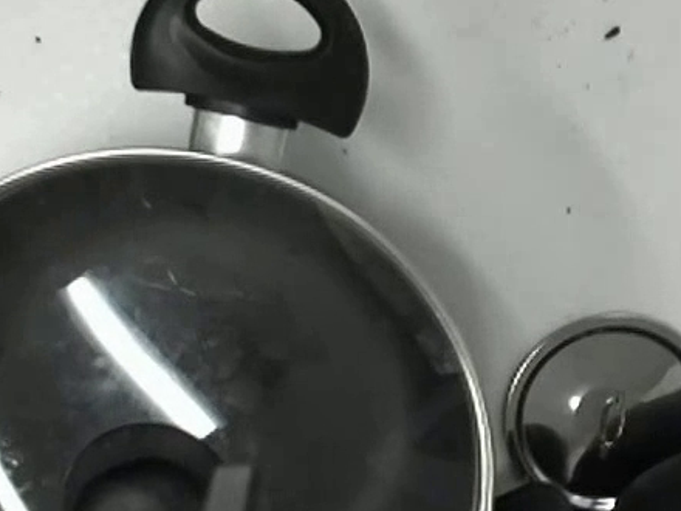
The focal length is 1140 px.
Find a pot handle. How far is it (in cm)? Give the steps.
Location: (285, 89)
Endpoints: (143, 7), (367, 62)
Size in the image = √((367 - 143)² + (62 - 7)²) = 231 px
True size ≈ 8.0 cm
Depth = focal length · true size / size in the image = 1140 · 8.0 / 231 = 39.5 cm
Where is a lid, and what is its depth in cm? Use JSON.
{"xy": [153, 321], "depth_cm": 43.2}
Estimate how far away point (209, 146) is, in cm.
41.3
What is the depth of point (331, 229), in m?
0.41
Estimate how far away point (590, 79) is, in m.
0.51
